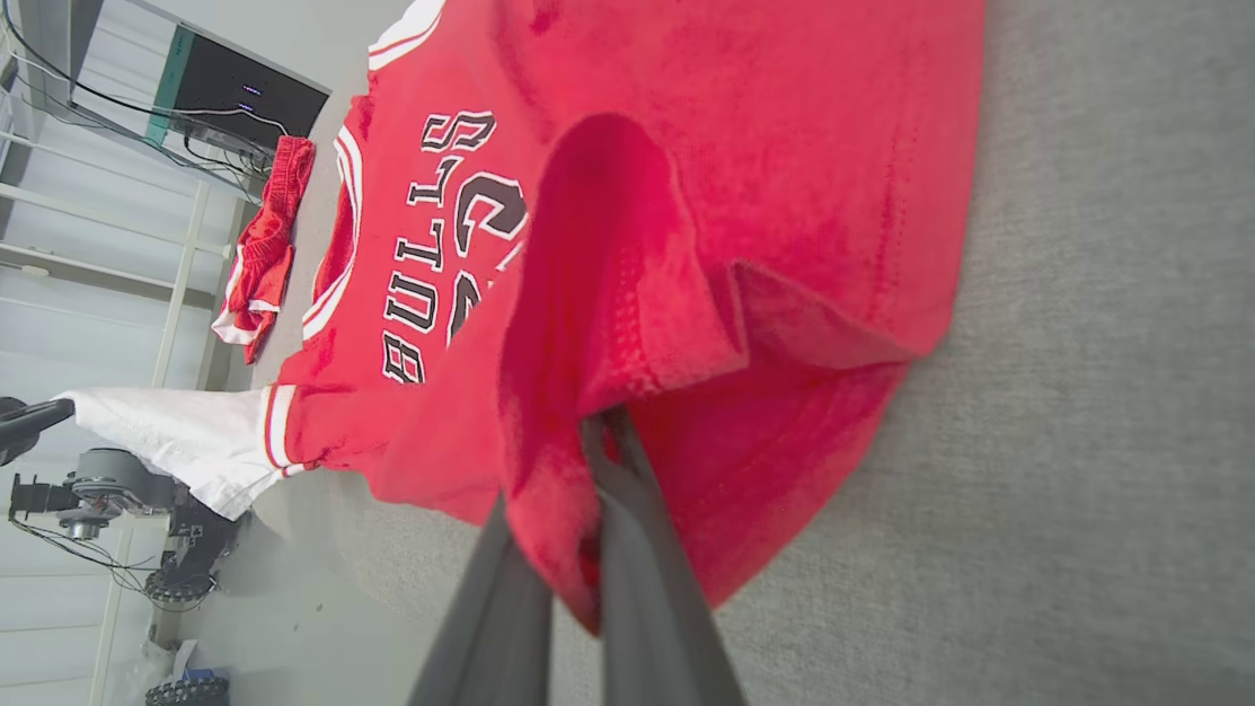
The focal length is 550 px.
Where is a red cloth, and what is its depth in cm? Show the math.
Position in the image: (263, 245)
Endpoints: (237, 342), (301, 138)
Span in pixels = √((301 − 237)² + (342 − 138)²) = 214 px
Actual span ≈ 21.6 cm
Depth = focal length × actual span / span in pixels = 550 × 21.6 / 214 = 55.5 cm
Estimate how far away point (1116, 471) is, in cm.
9.7
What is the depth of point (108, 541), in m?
2.124
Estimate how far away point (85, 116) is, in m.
1.319
